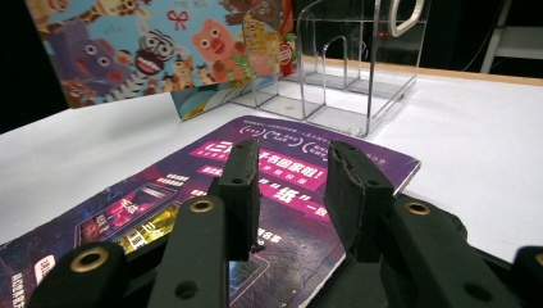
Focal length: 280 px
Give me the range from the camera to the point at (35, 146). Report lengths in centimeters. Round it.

Around 39 cm

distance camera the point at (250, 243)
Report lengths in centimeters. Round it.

Around 8 cm

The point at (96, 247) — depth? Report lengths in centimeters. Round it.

Around 6 cm

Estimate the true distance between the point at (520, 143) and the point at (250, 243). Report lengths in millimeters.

Around 298 mm

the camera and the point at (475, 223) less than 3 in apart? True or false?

False

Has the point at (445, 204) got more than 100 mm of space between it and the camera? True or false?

True

